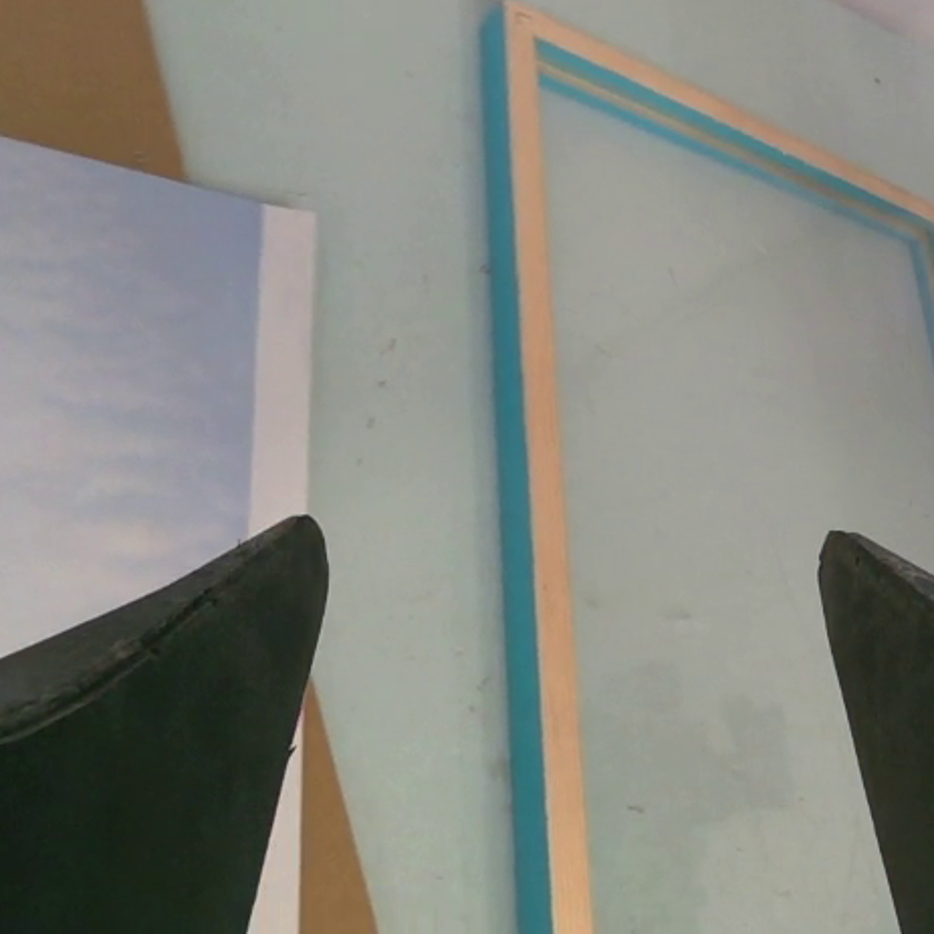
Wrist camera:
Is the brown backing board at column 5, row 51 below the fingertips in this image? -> No.
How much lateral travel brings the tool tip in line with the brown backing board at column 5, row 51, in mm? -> Estimate: 170mm left.
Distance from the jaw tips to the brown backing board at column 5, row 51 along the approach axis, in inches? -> Around 7.0in forward.
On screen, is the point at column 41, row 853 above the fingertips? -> No.
